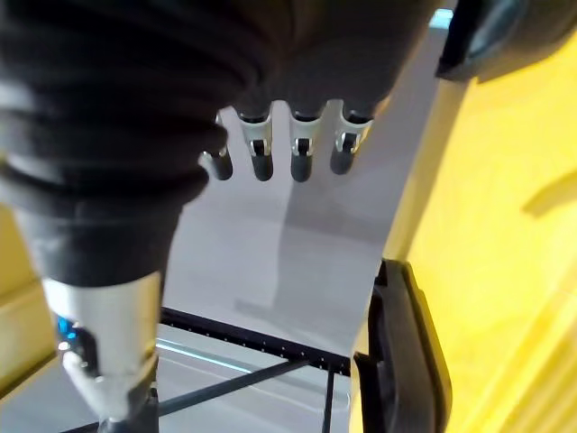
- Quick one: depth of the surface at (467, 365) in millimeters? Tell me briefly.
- 224 millimetres from the camera.
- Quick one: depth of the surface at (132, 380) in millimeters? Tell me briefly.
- 84 millimetres from the camera.
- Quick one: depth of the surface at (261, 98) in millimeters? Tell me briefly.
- 109 millimetres from the camera.
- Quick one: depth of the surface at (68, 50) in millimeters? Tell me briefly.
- 46 millimetres from the camera.
